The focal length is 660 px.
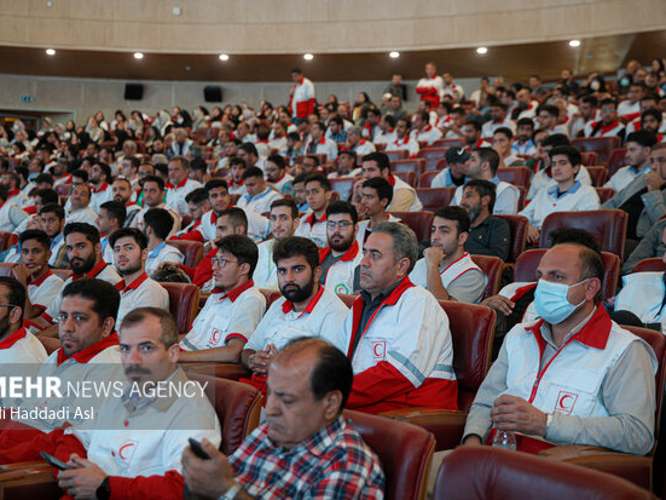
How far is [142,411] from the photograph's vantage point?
1.94 metres

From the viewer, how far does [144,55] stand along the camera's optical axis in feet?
43.7

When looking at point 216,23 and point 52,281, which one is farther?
point 216,23

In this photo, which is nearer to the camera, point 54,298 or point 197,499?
point 197,499

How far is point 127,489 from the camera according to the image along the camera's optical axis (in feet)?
5.66

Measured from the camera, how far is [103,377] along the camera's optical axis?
225 cm

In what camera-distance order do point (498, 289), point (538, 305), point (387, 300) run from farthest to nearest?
point (498, 289), point (387, 300), point (538, 305)

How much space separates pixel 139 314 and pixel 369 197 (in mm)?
2593

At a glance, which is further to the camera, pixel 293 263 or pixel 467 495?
pixel 293 263

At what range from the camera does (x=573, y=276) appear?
81.3 inches

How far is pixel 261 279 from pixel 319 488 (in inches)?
113

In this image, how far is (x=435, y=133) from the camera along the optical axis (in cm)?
910

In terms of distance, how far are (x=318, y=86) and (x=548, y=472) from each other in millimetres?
14861

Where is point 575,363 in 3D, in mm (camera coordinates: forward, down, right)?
(1984, 339, 724)

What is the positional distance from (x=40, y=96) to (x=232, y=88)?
15.1 ft

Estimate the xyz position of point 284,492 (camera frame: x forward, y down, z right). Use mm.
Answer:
(1526, 559, -112)

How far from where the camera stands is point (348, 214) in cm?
377

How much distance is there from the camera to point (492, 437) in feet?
6.58

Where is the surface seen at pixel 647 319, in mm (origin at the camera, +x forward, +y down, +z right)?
(2645, 274, 1247)

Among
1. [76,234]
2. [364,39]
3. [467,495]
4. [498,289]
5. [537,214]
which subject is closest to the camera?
[467,495]

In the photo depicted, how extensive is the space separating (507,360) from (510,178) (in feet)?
11.9

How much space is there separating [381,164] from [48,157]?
7604 millimetres

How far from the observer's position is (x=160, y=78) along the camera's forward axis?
51.3 ft
